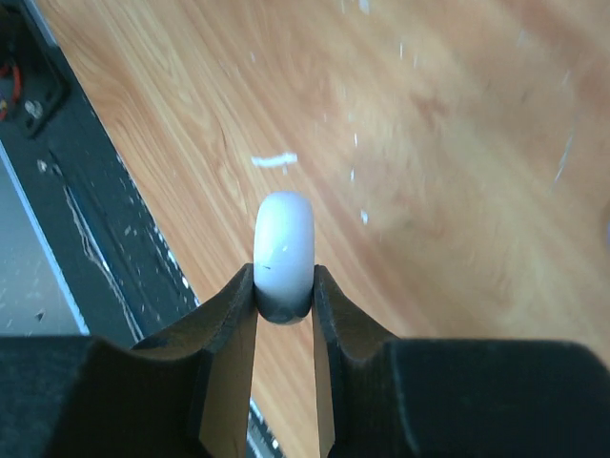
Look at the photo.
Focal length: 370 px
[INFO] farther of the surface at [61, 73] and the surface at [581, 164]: surface at [61, 73]
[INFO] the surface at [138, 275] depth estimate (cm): 29.7
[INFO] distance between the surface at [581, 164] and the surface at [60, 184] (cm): 38.8
